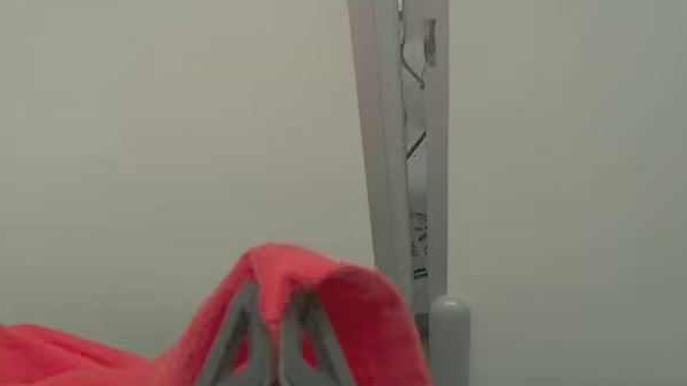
measured depth of pixel (514, 110) (cm): 47.2
camera depth of pixel (146, 186) (cm): 56.8
pixel (154, 116) camera depth (cm): 53.1
